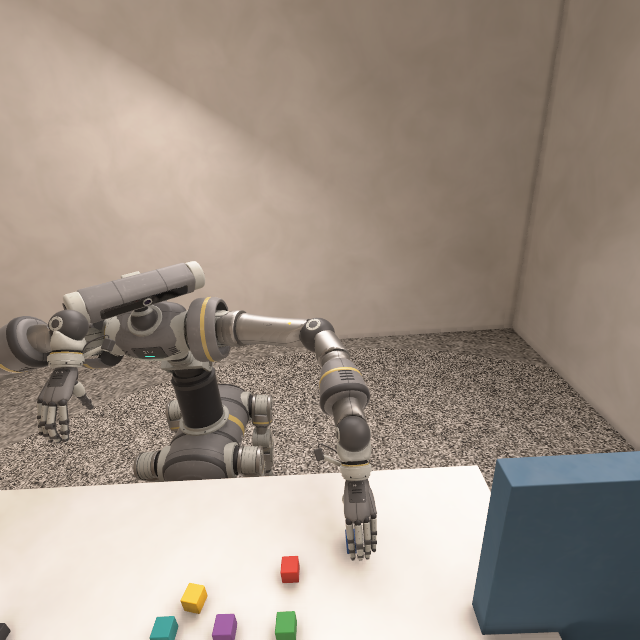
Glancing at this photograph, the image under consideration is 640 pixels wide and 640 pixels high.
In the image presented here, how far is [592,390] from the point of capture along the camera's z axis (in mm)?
2273

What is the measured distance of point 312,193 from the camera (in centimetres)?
277.2

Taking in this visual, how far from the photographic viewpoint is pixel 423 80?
2.468 m

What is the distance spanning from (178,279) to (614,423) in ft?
7.868

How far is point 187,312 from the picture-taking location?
113.1cm

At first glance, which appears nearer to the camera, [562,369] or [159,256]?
[562,369]

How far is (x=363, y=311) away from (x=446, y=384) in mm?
928

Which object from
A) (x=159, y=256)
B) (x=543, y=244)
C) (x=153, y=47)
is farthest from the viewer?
(x=159, y=256)

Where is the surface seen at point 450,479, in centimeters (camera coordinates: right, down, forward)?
(32.8, 40.1, 94.9)

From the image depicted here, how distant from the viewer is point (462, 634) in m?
0.656

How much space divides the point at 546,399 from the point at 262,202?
2341mm

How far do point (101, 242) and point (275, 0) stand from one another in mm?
2055

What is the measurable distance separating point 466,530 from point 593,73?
8.280ft

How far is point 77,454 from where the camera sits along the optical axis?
2.240m

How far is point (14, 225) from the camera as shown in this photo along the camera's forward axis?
2875mm

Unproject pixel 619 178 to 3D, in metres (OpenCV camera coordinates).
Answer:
(1.553, -0.734, 1.958)

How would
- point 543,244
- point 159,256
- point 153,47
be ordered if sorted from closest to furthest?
point 153,47 → point 543,244 → point 159,256

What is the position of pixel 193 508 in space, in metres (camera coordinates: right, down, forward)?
(-0.311, 0.463, 0.928)

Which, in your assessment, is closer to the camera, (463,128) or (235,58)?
(235,58)

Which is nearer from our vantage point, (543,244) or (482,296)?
(543,244)

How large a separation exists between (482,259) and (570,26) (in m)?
1.483

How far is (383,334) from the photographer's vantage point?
3.272 m

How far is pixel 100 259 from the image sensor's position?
2988 millimetres
